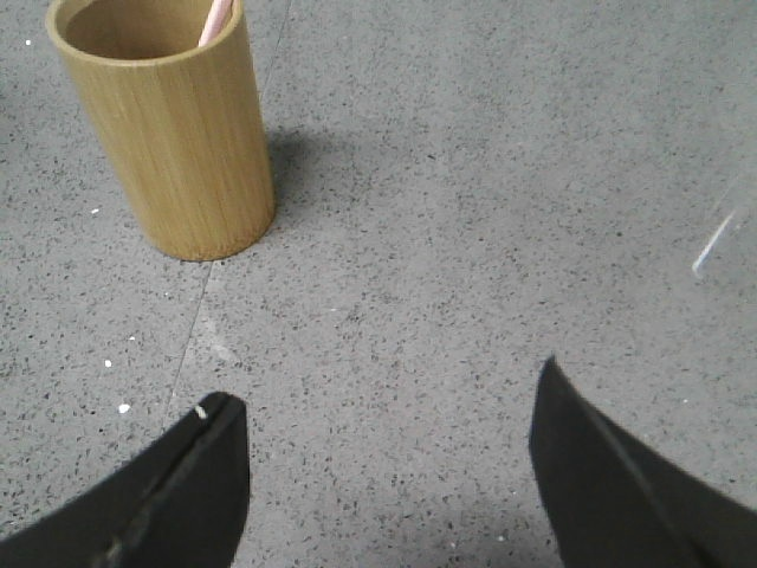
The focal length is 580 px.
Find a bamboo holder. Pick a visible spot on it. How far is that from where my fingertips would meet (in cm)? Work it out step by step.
Where the fingertips would meet: at (389, 430), depth ≈ 11.7 cm
Bamboo holder: at (172, 107), depth ≈ 24.7 cm
Ahead = object depth - fingertip depth = 24.7 - 11.7 = 13.0 cm
Right of the fingertips ≈ -8.8 cm
Down from the fingertips ≈ -10.1 cm
Total distance = √(ahead² + right² + down²) = √(13.0² + (-8.8)² + (-10.1)²) = 18.7 cm
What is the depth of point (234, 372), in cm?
29.4
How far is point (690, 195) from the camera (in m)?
0.370
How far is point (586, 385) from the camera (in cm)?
29.3
